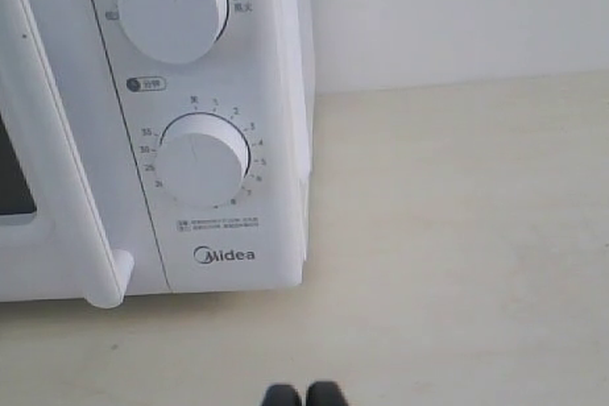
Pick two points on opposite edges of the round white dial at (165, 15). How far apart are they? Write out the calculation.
True size ≈ 4.6 cm
Edge pixels: (120, 15), (227, 15)
Size in the image = 227 - 120 = 107 px
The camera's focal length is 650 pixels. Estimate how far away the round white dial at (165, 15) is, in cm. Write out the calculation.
Distance from the camera = focal length · true size / size in the image = 650 · 4.6 / 107 = 27.9 cm
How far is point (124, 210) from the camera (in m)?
0.362
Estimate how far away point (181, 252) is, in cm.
37.9
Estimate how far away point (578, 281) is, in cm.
40.5
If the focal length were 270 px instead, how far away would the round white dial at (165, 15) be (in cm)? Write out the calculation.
Distance from the camera = focal length · true size / size in the image = 270 · 4.6 / 107 = 11.6 cm
